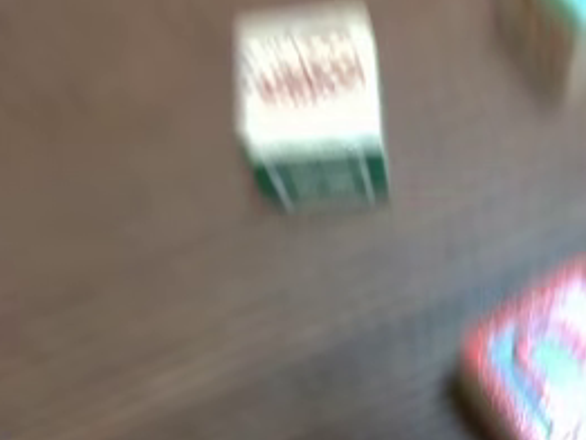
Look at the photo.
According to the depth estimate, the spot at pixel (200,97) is 8 inches from the camera.
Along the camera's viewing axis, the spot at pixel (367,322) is 7 inches out.
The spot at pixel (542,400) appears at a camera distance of 5 inches.
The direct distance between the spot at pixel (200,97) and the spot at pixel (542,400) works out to 5 inches.
